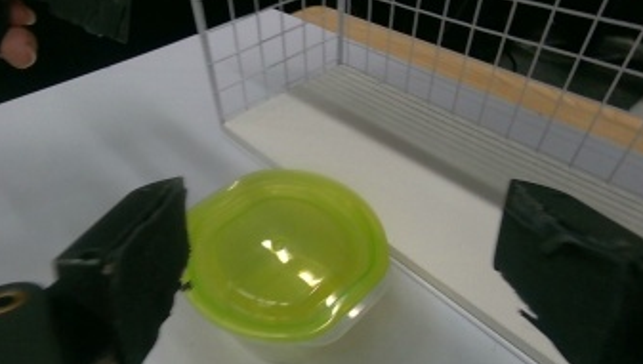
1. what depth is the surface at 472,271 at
Roughly 251 millimetres from the viewpoint.
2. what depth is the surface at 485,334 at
Roughly 238 millimetres from the viewpoint.
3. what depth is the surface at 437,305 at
Roughly 251 millimetres from the viewpoint.
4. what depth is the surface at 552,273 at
Roughly 75 millimetres from the viewpoint.
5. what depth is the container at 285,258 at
Roughly 207 millimetres from the viewpoint.
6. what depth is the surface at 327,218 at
Roughly 224 millimetres from the viewpoint.
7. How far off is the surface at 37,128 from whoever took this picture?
389 millimetres from the camera.
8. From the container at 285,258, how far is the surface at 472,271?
Close to 117 millimetres.
